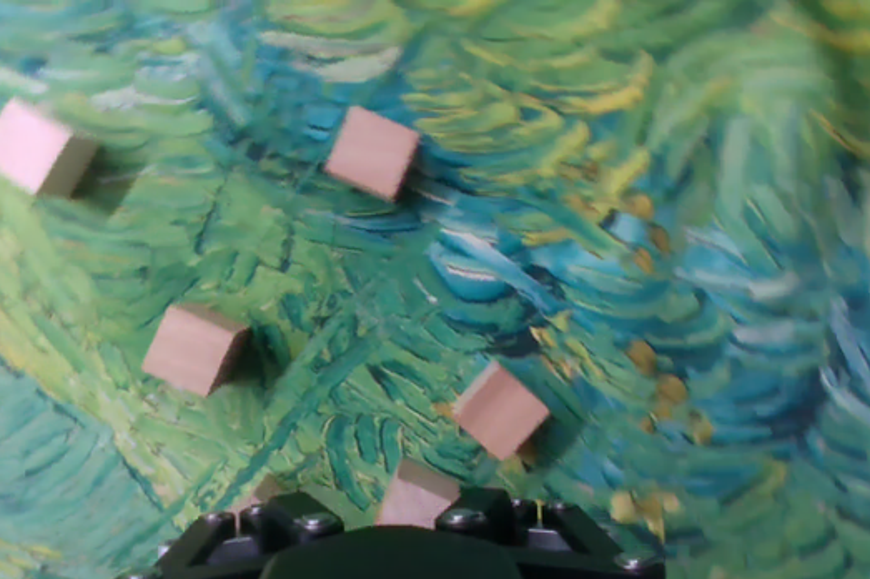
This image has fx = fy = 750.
please estimate depth for the light wooden block at pixel (x=499, y=413)
Measure in mm. Just the number.
314

Measure the width of the light wooden block at pixel (x=499, y=413) from the image. Measure in mm. Just the number.
32

